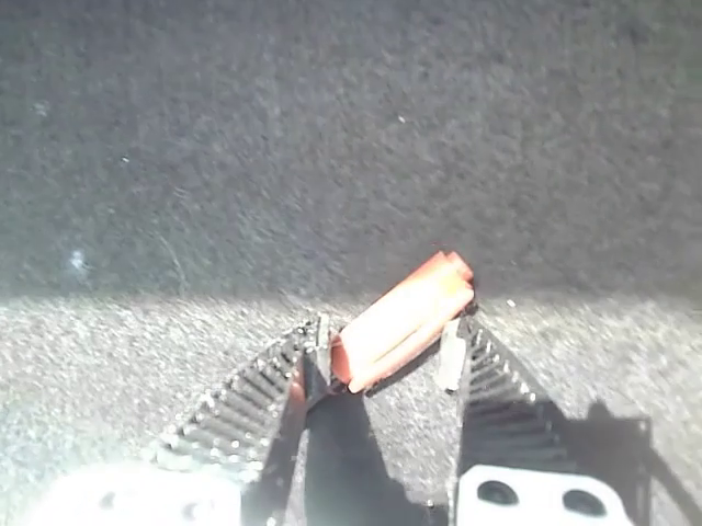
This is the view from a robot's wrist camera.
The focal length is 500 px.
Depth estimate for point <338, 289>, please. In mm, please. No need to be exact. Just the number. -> 152
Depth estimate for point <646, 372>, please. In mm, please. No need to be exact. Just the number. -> 129
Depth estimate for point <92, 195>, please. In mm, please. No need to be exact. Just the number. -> 176
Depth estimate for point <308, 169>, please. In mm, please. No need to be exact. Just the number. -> 154
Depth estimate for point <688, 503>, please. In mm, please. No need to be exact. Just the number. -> 127
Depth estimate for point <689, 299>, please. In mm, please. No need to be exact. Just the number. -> 126
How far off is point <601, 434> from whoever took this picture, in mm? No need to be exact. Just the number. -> 133
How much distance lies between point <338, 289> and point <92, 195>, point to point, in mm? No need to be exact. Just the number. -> 96
